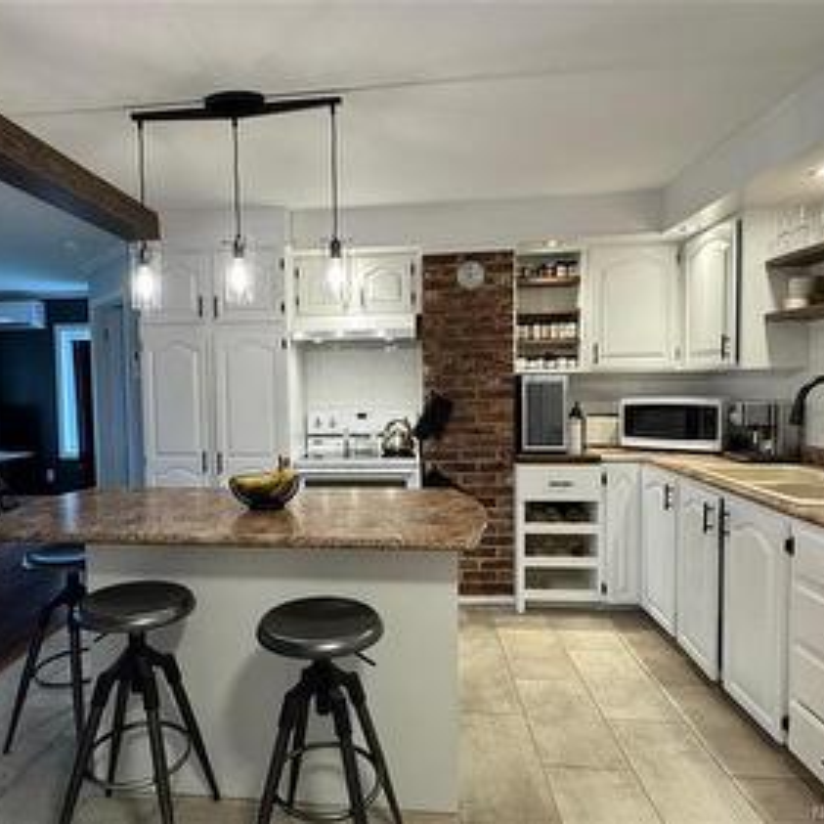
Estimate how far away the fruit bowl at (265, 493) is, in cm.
235.5
